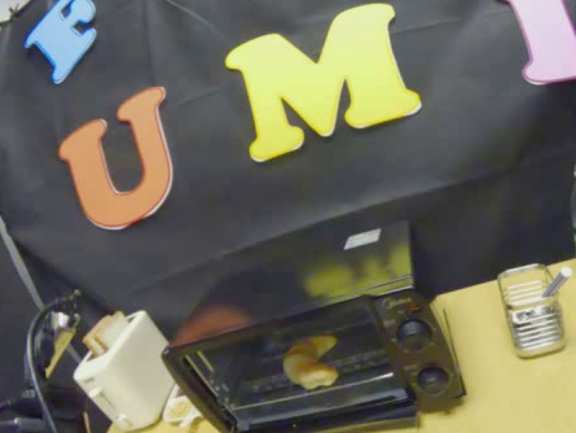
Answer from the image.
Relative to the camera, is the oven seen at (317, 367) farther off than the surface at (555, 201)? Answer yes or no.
no
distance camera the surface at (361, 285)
about 43.6 cm
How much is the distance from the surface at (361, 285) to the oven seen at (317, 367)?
about 16.3 cm
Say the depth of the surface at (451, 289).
about 78.4 cm
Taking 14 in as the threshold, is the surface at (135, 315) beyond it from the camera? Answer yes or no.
yes
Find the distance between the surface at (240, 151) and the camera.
about 86.1 cm
